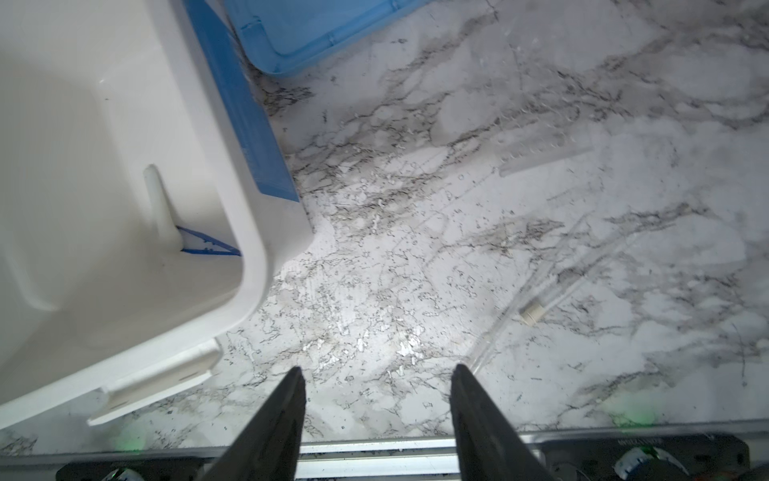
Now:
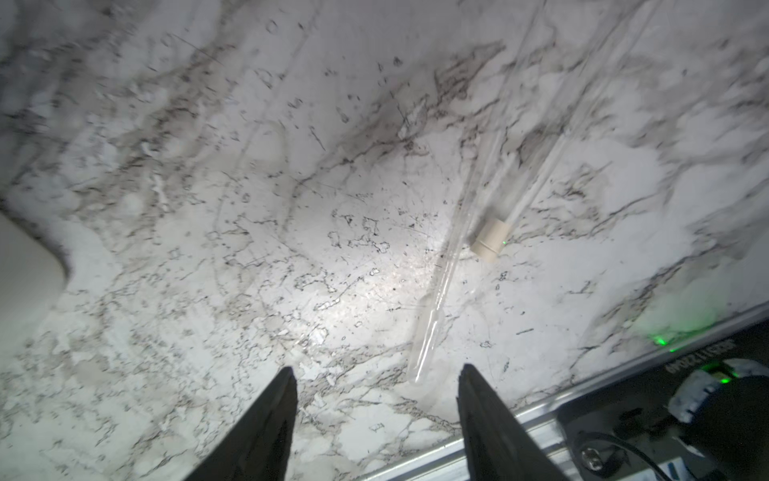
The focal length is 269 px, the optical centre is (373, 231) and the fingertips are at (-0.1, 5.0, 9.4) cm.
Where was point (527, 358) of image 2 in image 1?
[533, 397]
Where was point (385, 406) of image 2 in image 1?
[438, 392]
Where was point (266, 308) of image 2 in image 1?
[398, 302]
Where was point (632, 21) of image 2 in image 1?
[627, 238]
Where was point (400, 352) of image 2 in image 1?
[460, 361]
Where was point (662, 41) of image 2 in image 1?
[640, 252]
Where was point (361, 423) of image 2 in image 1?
[419, 398]
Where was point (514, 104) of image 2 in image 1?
[562, 252]
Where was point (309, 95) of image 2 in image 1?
[465, 210]
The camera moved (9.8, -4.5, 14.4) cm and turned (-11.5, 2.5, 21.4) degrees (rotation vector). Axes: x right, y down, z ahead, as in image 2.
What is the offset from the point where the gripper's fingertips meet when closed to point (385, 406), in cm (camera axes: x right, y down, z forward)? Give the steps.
In image 1: (438, 392)
Lens distortion: small
Without the rotation = (438, 392) rotated by (11.5, -2.5, -21.4) degrees = (461, 297)
Shift in y = 297 − 406 = -109 px
Pixels from centre = 297 − 231 = 66 px
Depth = (focal length × move down − pixels from centre × move ahead) / shift = (269 × (-4.5) − 66 × 14.4) / (-109) = (-1210.5 − 950.4) / (-109) = -2160.9 / (-109) = 19.8 cm
Right of the camera ≈ 0.9 cm
Down from the camera ≈ 12.1 cm
From the fingertips = (right, down, depth) − fingertips = (0.9, 12.1, 19.8) − (-0.1, 5.0, 9.4) = (1.0, 7.1, 10.4) cm
Is that point where the fingertips would close? no
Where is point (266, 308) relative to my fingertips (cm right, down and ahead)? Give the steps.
In image 1: (398, 302)
Lens distortion: small
Without the rotation = (398, 302) rotated by (11.5, -2.5, -21.4) degrees = (399, 236)
Shift in x = 399 − 266 = 133 px
Pixels from centre = 399 − 373 = 26 px
Depth = (focal length × move right − pixels from centre × move ahead) / shift = (269 × 9.8 − 26 × 14.4) / 133 = (2636.2 − 374.4) / 133 = 2261.8 / 133 = 17.0 cm
Right of the camera ≈ -6.8 cm
Down from the camera ≈ 4.6 cm
From the fingertips = (right, down, depth) − fingertips = (-6.8, 4.6, 17.0) − (-0.1, 5.0, 9.4) = (-6.7, -0.4, 7.6) cm
Is that point where the fingertips would close? no
